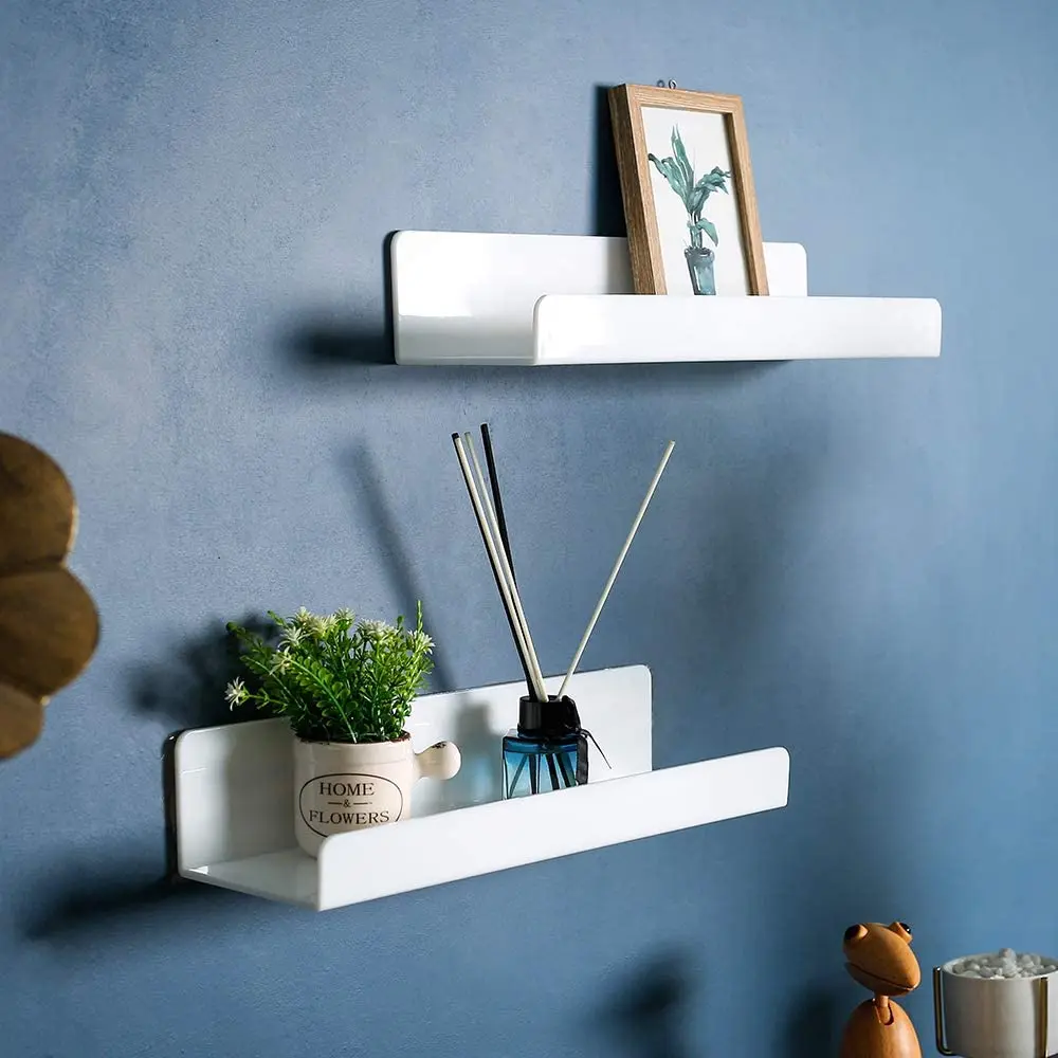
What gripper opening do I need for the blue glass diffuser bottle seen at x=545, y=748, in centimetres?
5.7 cm.
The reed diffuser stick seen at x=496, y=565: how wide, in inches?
0.2 in.
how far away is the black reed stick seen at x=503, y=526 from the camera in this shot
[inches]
59.9 in.
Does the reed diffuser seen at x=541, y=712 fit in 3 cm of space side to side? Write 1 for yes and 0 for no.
0
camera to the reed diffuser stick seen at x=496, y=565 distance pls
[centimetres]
150.3 cm.
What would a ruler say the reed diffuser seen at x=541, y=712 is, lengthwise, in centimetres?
24.7 cm.
